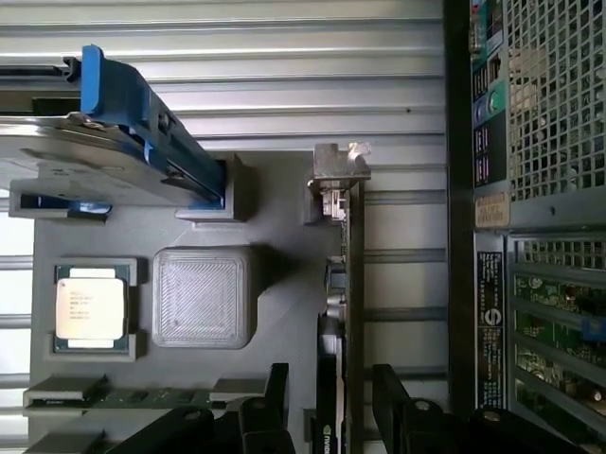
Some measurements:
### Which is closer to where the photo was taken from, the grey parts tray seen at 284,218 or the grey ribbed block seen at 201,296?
The grey ribbed block.

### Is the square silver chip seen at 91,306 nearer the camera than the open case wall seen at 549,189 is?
Nope.

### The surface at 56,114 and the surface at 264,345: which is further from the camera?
The surface at 264,345.

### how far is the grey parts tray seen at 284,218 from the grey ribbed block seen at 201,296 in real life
14.5 cm.

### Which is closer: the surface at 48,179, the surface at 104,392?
The surface at 48,179.

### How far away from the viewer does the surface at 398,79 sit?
25.5 cm.

